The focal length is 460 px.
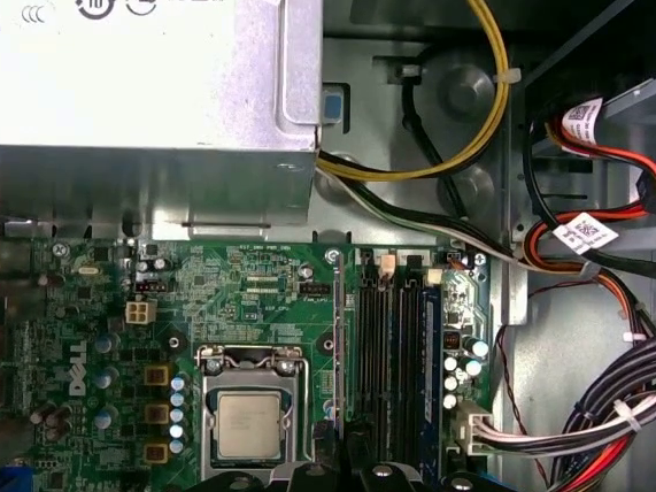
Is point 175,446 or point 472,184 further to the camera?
point 472,184

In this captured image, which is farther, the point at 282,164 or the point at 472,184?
the point at 472,184

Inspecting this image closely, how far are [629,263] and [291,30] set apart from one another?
148 mm

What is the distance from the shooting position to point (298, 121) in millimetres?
83

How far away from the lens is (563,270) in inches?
8.27

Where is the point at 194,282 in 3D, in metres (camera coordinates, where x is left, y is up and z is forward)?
(0.065, -0.018, 0.221)

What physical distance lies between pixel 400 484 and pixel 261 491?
31 mm

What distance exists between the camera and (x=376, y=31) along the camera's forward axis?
23.9 centimetres

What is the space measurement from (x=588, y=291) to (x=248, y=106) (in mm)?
233

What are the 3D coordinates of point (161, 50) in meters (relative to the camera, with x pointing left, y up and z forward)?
(0.030, 0.035, 0.082)

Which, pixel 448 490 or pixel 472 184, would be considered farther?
pixel 472 184

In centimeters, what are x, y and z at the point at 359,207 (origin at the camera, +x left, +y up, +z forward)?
(-1.6, 2.0, 23.8)

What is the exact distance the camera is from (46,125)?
80mm

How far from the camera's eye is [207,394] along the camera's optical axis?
8.38 inches

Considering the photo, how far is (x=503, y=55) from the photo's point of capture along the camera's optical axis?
0.165 meters

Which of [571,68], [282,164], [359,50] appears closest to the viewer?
[282,164]

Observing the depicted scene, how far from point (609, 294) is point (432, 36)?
0.168 metres

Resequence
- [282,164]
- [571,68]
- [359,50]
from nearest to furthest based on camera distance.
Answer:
[282,164] → [571,68] → [359,50]

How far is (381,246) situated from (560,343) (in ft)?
0.370

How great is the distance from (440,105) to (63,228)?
0.205 metres

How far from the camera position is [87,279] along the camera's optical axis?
217 mm

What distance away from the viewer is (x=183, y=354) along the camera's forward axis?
0.218 metres

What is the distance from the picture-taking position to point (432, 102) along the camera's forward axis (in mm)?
244
